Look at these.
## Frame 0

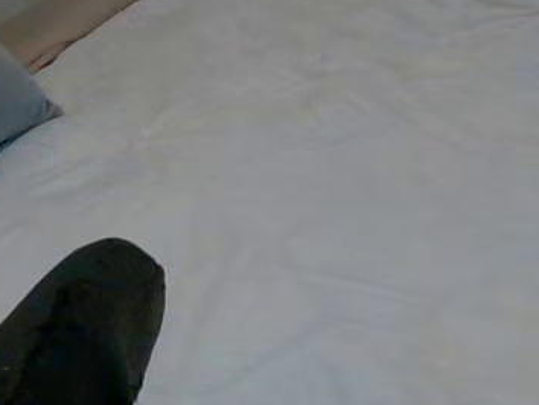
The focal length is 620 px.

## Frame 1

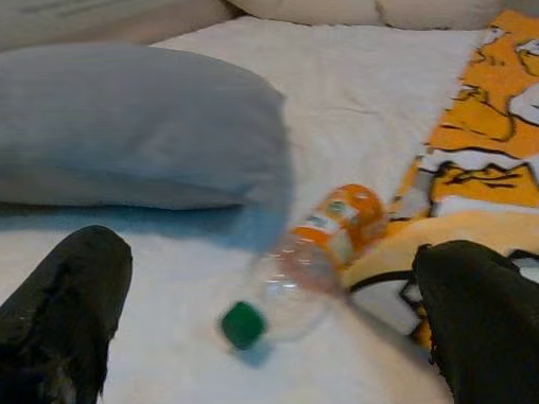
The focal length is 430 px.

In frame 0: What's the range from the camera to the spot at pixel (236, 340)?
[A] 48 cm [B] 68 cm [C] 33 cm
C

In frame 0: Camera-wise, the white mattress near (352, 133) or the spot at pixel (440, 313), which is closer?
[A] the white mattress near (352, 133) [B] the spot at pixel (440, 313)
B

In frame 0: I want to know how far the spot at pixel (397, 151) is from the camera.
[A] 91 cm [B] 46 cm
B

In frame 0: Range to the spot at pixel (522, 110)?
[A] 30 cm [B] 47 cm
B

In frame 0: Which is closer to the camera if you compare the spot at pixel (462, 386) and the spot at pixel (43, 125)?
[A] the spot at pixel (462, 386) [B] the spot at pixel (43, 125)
A

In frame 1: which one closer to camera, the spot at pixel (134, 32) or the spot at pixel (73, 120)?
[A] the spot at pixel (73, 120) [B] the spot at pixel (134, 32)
A

